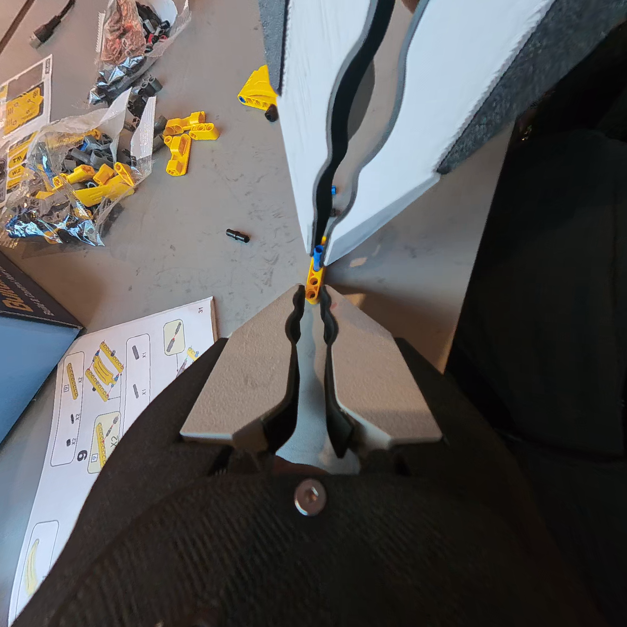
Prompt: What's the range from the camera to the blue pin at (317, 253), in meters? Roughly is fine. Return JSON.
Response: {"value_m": 0.13}

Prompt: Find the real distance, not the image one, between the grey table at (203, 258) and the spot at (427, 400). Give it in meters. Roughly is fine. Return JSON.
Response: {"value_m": 0.17}

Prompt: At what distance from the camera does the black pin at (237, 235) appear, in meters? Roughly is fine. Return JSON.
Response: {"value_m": 0.17}

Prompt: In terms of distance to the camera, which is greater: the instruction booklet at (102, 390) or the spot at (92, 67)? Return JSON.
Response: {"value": "spot at (92, 67)"}

